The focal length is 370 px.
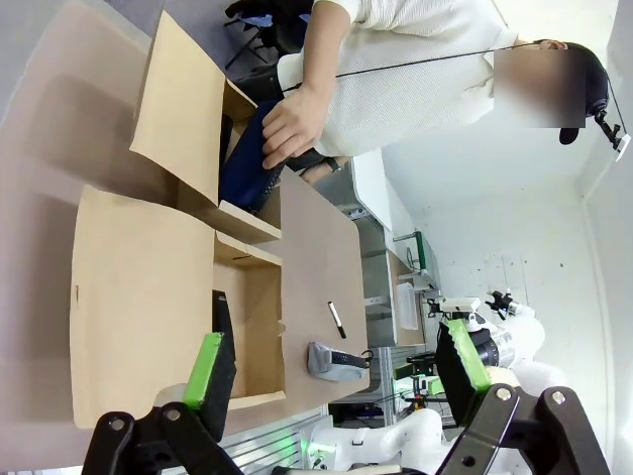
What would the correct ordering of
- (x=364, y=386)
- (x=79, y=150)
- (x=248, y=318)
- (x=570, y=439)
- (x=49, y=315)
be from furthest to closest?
1. (x=364, y=386)
2. (x=248, y=318)
3. (x=79, y=150)
4. (x=49, y=315)
5. (x=570, y=439)

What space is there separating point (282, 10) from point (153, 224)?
2298 mm

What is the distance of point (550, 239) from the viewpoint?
344.7cm

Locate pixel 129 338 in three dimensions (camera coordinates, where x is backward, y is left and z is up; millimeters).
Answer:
(-325, 187, -101)

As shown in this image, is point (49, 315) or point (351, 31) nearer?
point (49, 315)

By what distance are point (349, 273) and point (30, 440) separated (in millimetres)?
1036

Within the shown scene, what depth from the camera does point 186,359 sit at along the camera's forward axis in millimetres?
388

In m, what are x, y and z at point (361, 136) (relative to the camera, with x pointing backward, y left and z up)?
(-0.935, -0.119, 0.266)

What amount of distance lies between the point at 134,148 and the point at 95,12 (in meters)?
0.310

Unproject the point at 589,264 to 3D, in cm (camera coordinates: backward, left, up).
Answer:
(-315.4, -292.3, -28.2)

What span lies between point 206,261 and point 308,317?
470 mm

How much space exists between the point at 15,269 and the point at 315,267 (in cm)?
75.2

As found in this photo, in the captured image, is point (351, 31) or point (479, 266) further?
point (479, 266)

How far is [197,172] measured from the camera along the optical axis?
456mm

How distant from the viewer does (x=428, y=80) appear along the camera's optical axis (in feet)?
2.558

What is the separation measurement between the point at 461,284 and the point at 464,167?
4.150ft

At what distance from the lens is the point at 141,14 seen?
1.570m

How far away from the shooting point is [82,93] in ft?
1.296

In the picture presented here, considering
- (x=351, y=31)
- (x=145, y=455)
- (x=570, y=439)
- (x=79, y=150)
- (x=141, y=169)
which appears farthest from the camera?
(x=351, y=31)

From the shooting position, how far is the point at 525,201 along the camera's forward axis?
368.6 centimetres

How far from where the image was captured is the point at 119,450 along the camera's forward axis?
0.075 m

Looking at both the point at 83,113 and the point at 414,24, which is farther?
the point at 414,24

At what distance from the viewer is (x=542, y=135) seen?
2.835 meters
